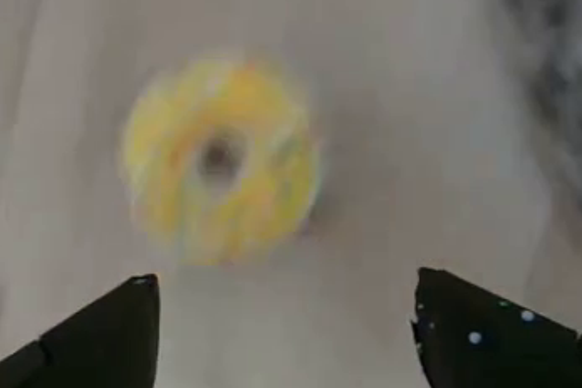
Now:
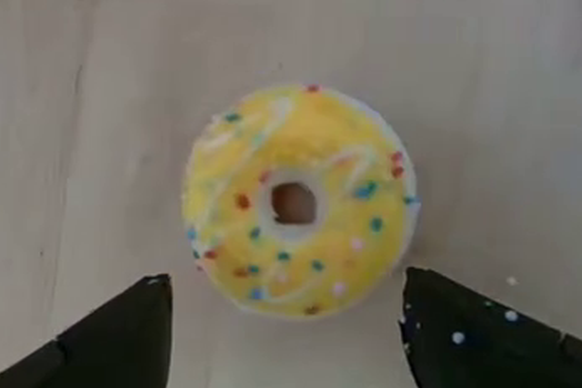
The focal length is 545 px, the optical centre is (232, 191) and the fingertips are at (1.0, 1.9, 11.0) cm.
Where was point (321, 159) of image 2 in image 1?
[246, 129]
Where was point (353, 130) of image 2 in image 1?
[274, 106]
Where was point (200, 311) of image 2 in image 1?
[131, 255]
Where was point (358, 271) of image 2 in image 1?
[270, 225]
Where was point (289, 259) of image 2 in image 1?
[212, 212]
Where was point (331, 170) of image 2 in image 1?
[254, 140]
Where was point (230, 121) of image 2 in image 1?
[170, 85]
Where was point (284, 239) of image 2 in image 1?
[209, 195]
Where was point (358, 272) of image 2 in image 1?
[270, 226]
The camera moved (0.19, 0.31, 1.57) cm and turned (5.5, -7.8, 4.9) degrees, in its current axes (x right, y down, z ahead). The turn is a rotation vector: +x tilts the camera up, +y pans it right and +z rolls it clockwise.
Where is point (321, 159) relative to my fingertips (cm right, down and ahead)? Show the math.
Same point in image 1: (246, 129)
Lens distortion: small
Corrected for the turn = (246, 129) rotated by (-5.5, 7.8, -4.9) degrees = (317, 177)
Parallax in y = 177 − 159 = 18 px
Pixels from centre = 177 − 191 = -14 px
Depth = (focal length × move down − pixels from centre × move ahead) ÷ parallax = (545 × 0.31 − (-14) × 1.57) ÷ 18 = (168.95 − (-21.98)) ÷ 18 = 190.93 ÷ 18 = 10.6 cm
Right of the camera = (x − centre x) × depth ÷ focal length = (321 − 232) × 10.6 ÷ 545 = 1.7 cm
Down from the camera = (y − centre y) × depth ÷ focal length = (159 − 191) × 10.6 ÷ 545 = -0.6 cm
Offset = (right, down, depth) − fingertips = (1.7, -0.6, 10.6) − (1.0, 1.9, 11.0) = (0.7, -2.5, -0.4) cm
Would the fingertips close on that exact spot? no
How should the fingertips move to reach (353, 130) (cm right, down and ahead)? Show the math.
Same point in image 1: (274, 106)
Lens distortion: small
Corrected for the turn = (274, 106) rotated by (-5.5, 7.8, -4.9) degrees = (344, 151)
Parallax in y = 151 − 130 = 21 px
Pixels from centre = 151 − 191 = -40 px
Depth = (focal length × move down − pixels from centre × move ahead) ÷ parallax = (545 × 0.31 − (-40) × 1.57) ÷ 21 = (168.95 − (-62.8)) ÷ 21 = 231.75 ÷ 21 = 11.0 cm
Right of the camera = (x − centre x) × depth ÷ focal length = (353 − 232) × 11.0 ÷ 545 = 2.4 cm
Down from the camera = (y − centre y) × depth ÷ focal length = (130 − 191) × 11.0 ÷ 545 = -1.2 cm
Offset = (right, down, depth) − fingertips = (2.4, -1.2, 11.0) − (1.0, 1.9, 11.0) = (1.4, -3.1, 0.0) cm
Would the fingertips close on that exact spot? no
